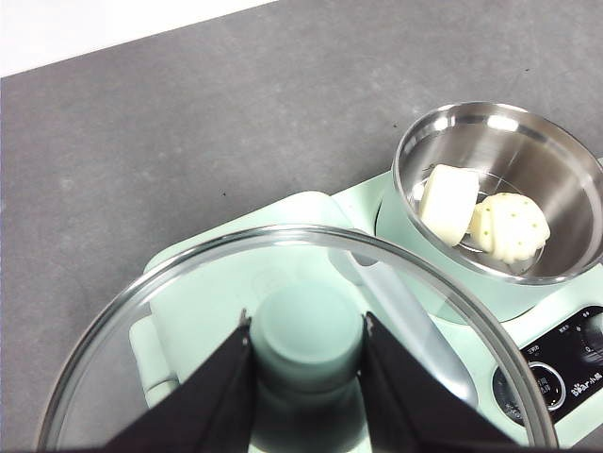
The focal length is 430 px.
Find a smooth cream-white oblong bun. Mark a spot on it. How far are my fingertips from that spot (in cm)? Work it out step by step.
Where the fingertips would meet: at (308, 313), depth ≈ 13.3 cm
Smooth cream-white oblong bun: at (448, 198), depth ≈ 32.3 cm
Forward = object depth − fingertip depth = 32.3 − 13.3 = 19.0 cm
Right of the fingertips ≈ 10.6 cm
Down from the fingertips ≈ -4.8 cm
Distance = √(forward² + right² + down²) = √(19.0² + 10.6² + (-4.8)²) = 22.3 cm
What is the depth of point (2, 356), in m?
0.36
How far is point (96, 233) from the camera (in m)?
0.42
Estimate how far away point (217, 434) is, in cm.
7.7
